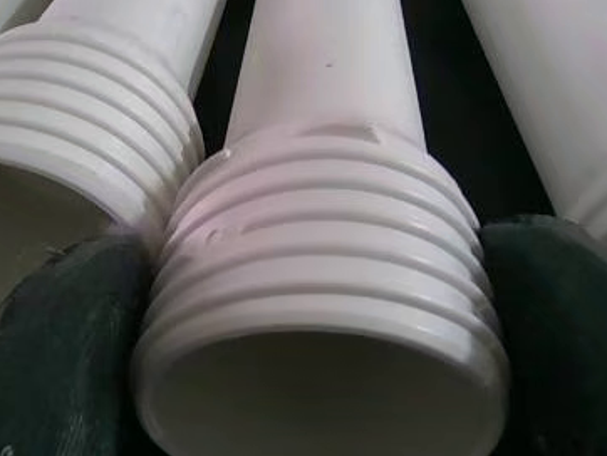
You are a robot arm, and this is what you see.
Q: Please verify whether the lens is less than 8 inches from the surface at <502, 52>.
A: Yes.
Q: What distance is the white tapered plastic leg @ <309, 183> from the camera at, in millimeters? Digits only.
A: 84
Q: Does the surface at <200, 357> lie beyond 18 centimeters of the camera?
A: No.
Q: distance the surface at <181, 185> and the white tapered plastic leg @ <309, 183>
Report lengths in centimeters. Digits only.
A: 2.2
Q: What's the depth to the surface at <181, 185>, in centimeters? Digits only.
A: 9.7
